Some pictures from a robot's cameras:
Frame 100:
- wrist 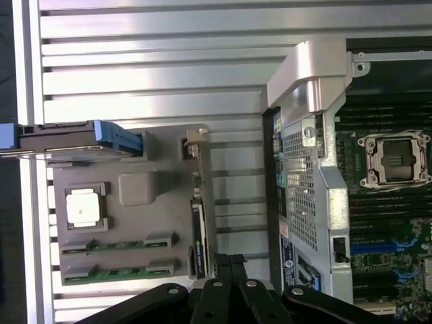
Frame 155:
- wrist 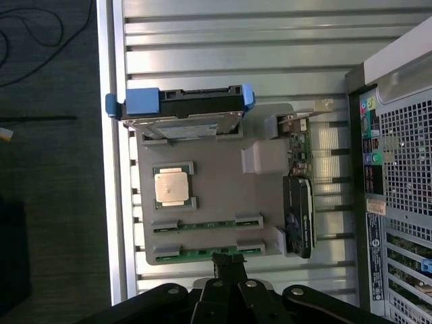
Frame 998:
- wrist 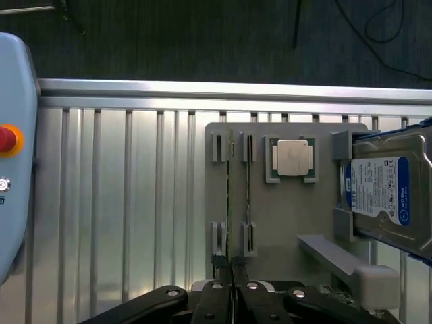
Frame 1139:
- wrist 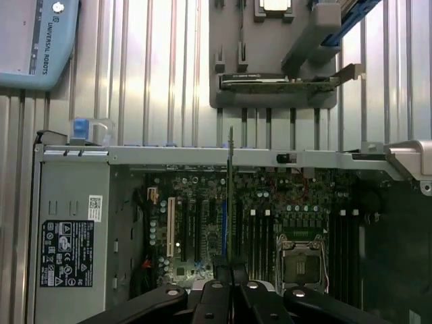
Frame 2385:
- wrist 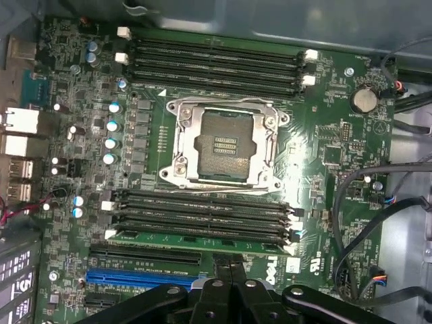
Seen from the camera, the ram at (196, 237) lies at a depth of 21.4 centimeters.
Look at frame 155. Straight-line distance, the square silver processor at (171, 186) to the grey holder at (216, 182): 6.0 centimeters.
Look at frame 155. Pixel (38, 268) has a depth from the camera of 118.3 centimeters.
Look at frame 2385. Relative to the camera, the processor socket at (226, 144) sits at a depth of 22.1 centimeters.
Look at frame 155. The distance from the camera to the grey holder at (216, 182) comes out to 36.2 centimeters.
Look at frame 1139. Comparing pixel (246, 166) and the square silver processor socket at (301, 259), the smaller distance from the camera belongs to pixel (246, 166).
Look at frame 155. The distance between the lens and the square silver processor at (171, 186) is 34.8 centimeters.
